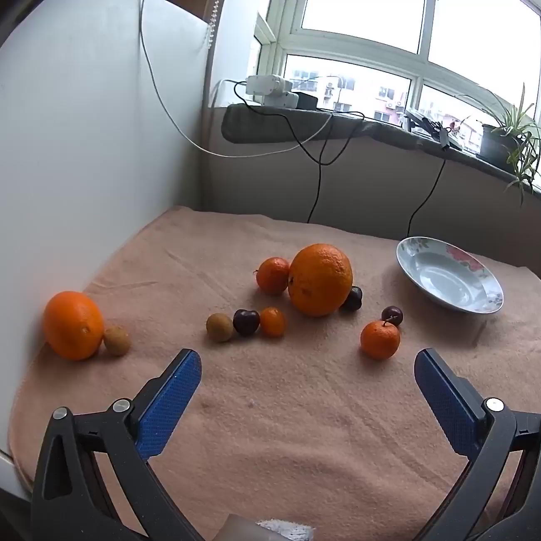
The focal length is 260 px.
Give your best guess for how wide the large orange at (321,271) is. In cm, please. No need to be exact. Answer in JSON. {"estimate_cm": 6}
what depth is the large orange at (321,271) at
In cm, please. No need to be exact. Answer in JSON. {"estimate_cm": 23}
